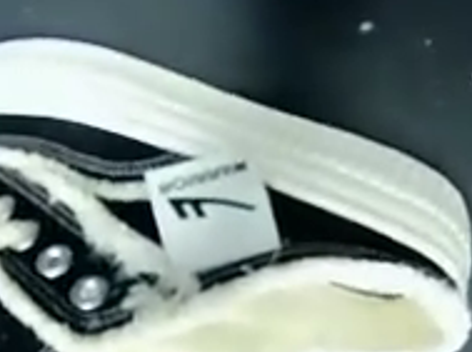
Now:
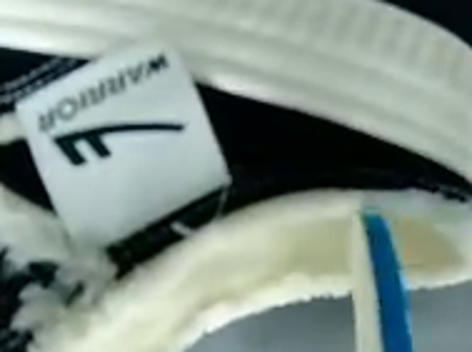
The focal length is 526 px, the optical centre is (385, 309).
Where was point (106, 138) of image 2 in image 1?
[203, 205]
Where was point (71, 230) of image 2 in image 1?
[171, 258]
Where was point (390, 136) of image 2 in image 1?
[388, 231]
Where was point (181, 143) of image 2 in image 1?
[251, 217]
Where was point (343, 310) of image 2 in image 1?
out of view
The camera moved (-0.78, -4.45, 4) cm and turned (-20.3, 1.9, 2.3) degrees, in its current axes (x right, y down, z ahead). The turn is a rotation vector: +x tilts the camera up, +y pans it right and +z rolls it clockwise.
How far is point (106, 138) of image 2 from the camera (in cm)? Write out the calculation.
Match in image 1: (203, 205)
Lens distortion: too large to triangulate
Depth by eye: about 8.5 cm
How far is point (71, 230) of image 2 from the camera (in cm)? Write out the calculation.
Match in image 1: (171, 258)
Lens distortion: too large to triangulate
Depth by eye: about 8.5 cm
